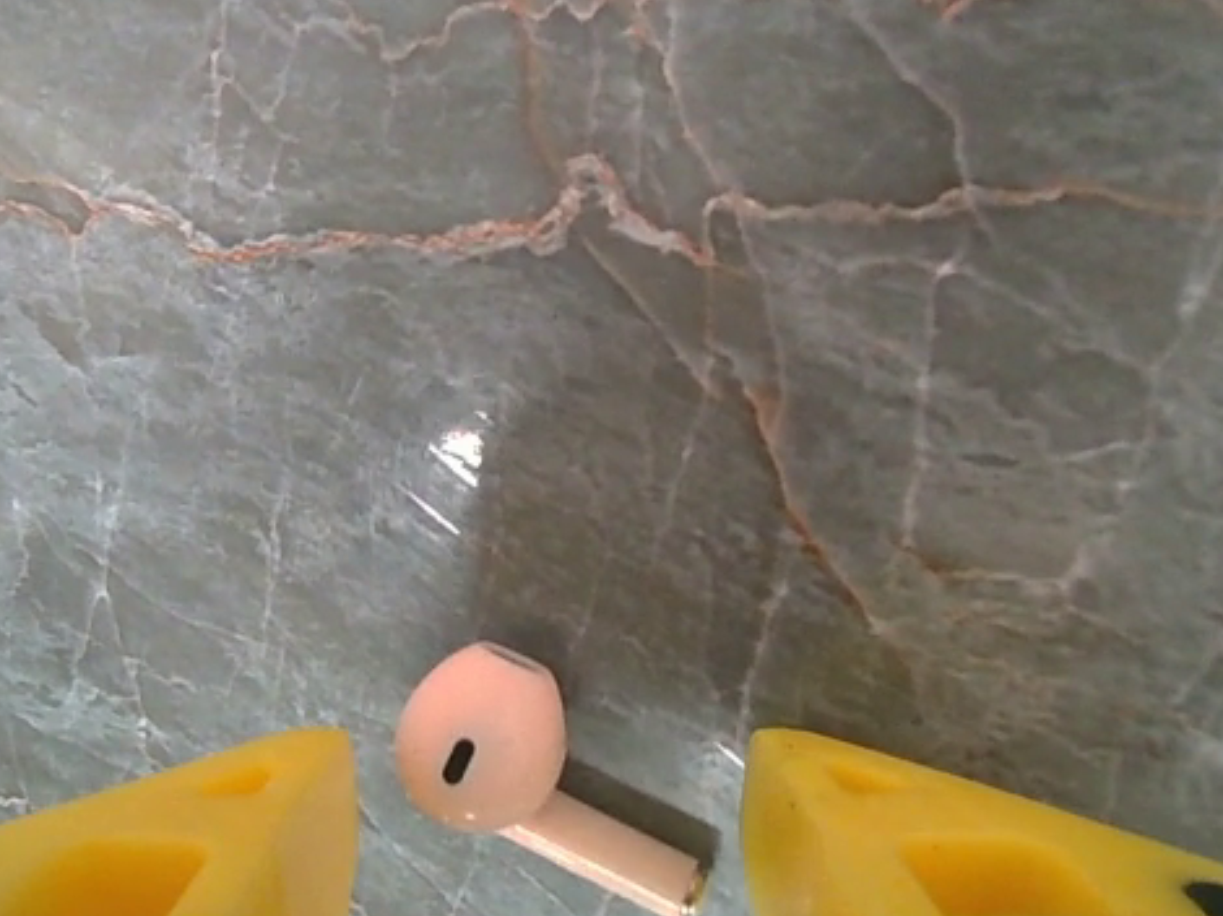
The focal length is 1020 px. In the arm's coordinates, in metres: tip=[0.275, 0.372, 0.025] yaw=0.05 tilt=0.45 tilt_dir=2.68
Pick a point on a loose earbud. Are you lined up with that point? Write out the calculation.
Loose earbud: pixel (487, 740)
Spot straight below the gripper: (550, 772)
Offset right in the picture ≈ -0.005 m
Offset up in the picture ≈ 0.004 m
Picture right, in the arm's axes = (cos(yaw), sin(yaw)) = (cos(0.05), sin(0.05)) = (0.999, 0.050)
Picture up, in the arm's axes = (-sin(yaw), cos(yaw)) = (-0.050, 0.999)
Move = offset right * picture right + offset up * picture up = -0.005 * (0.999, 0.050) + 0.004 * (-0.050, 0.999) = (-0.005, 0.004) m
New position = tip + move = (0.275, 0.372) + (-0.005, 0.004) = (0.270, 0.376) m
Distance to move = sqrt((-0.005)^2 + 0.004^2) = 0.006 m
Lined up (within 0.02 m)? 0.006 < 0.02, so yes
